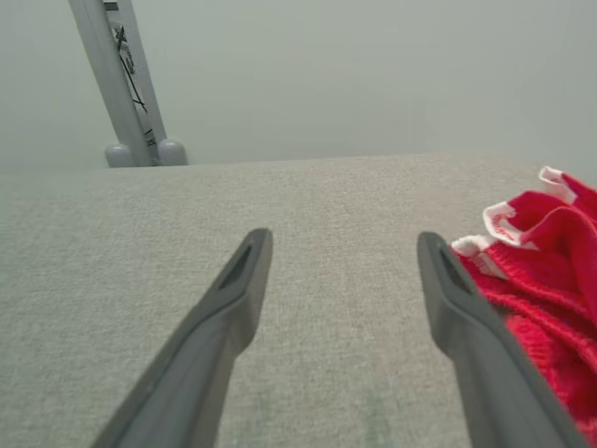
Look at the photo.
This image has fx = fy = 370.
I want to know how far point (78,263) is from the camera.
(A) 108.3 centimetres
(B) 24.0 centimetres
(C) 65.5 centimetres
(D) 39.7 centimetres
B

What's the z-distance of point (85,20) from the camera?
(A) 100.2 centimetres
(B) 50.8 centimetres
B

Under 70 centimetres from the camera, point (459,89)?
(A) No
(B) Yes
B

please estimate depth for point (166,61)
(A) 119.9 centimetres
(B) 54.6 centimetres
B

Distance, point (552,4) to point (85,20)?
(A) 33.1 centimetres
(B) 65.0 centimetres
B

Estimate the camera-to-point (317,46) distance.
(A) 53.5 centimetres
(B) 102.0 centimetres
A

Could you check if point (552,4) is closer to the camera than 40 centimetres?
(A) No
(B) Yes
A

